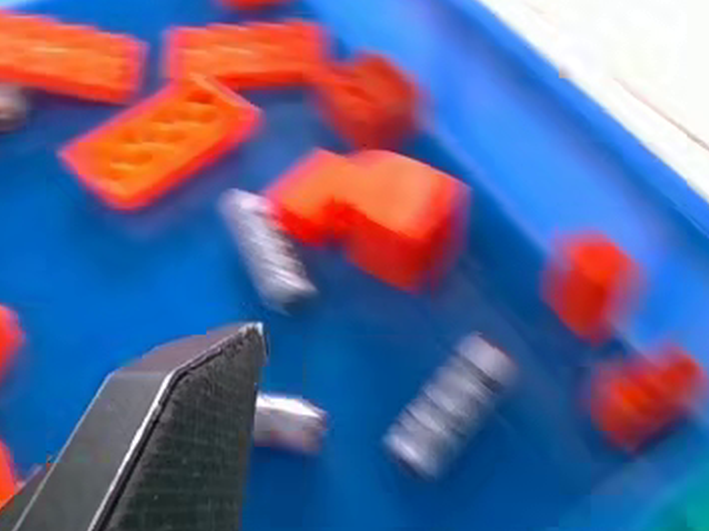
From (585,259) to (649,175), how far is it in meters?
0.032

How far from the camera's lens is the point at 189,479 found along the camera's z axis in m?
0.075

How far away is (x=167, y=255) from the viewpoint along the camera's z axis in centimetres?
26.9

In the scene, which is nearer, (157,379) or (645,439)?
(157,379)

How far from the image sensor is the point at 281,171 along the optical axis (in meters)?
0.293

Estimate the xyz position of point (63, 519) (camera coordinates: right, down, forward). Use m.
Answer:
(-0.022, 0.020, 0.062)

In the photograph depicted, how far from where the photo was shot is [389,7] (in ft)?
0.974

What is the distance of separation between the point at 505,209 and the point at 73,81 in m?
0.170

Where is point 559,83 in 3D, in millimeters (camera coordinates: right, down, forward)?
(63, -56, 239)

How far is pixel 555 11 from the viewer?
0.374m

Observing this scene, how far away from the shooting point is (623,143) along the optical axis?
22.4 centimetres

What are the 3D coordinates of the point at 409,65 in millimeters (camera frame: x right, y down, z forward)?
(21, -75, 298)

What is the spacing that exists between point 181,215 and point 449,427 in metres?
0.121

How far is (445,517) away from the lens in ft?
0.684

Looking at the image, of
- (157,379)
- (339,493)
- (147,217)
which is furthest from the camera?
(147,217)

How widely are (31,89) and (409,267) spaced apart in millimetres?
172

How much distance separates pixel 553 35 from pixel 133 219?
20.7cm

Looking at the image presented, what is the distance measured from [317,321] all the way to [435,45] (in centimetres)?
10.7

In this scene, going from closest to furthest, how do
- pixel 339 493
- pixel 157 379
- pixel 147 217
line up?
1. pixel 157 379
2. pixel 339 493
3. pixel 147 217

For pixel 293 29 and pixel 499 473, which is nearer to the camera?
pixel 499 473

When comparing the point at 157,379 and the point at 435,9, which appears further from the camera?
the point at 435,9

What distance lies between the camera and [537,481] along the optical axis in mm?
215

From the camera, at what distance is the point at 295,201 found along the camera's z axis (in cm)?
26.9
